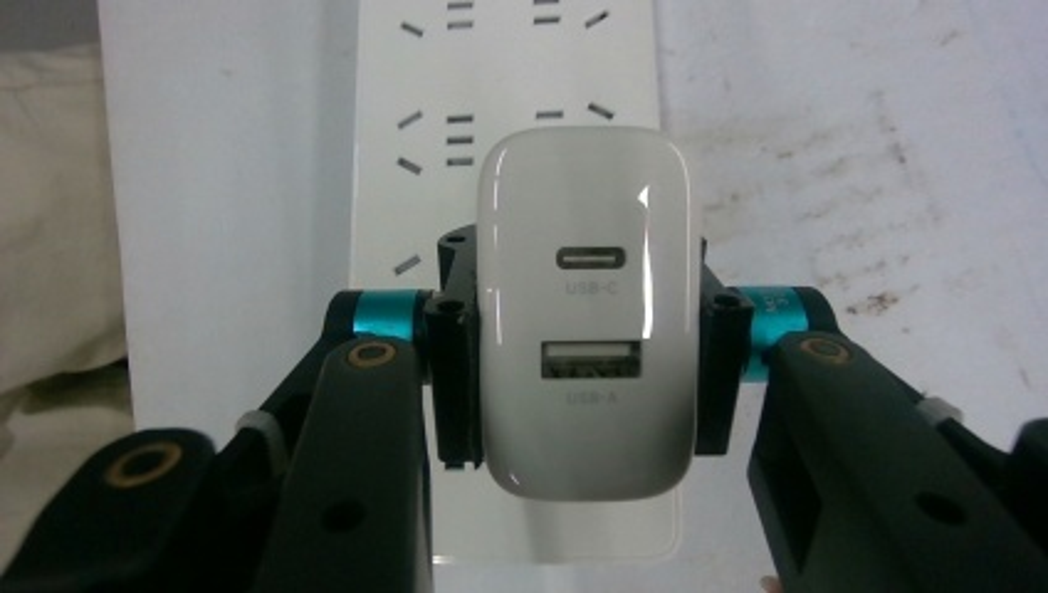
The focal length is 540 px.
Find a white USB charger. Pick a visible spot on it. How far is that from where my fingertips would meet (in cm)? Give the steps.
Where the fingertips would meet: at (565, 336), depth ≈ 11.2 cm
White USB charger: at (587, 324), depth ≈ 8.6 cm
Forward = object depth − fingertip depth = 8.6 − 11.2 = -2.6 cm
Right of the fingertips ≈ 0.1 cm
Down from the fingertips ≈ -0.4 cm
Distance = √(forward² + right² + down²) = √((-2.6)² + 0.1² + (-0.4)²) = 2.6 cm
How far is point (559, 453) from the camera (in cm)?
8.9
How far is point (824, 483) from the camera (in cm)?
6.2
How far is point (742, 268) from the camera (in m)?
0.169
